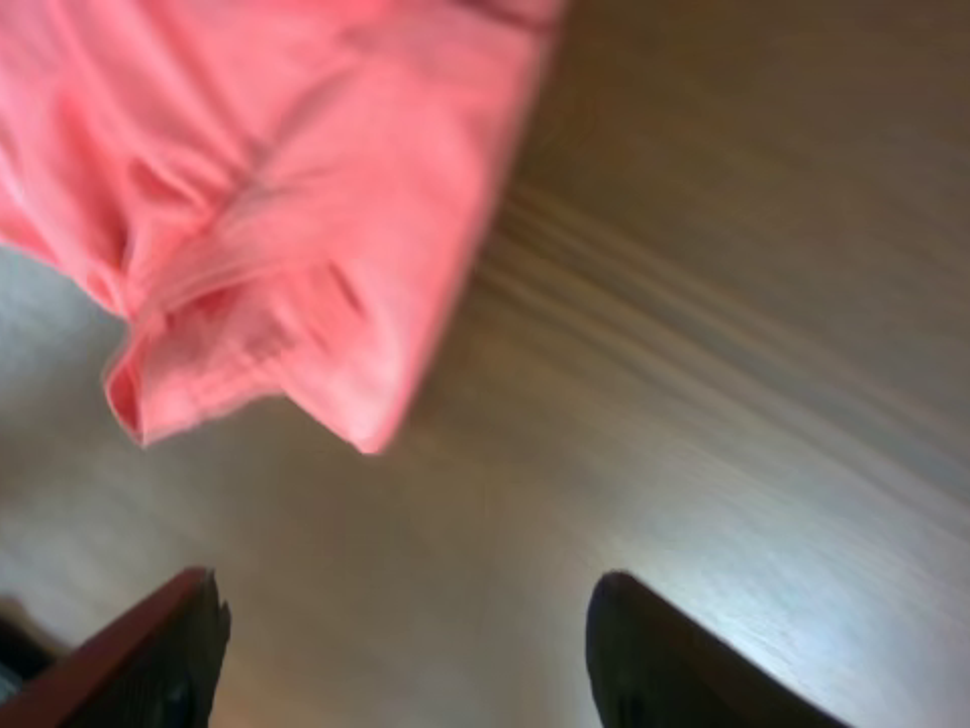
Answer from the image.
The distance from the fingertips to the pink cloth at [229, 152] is 15.5 centimetres.
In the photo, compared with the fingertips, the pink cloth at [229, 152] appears higher.
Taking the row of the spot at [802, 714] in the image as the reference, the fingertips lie above it.
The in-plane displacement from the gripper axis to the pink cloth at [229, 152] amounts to 5.5 centimetres left and 4.6 centimetres up.
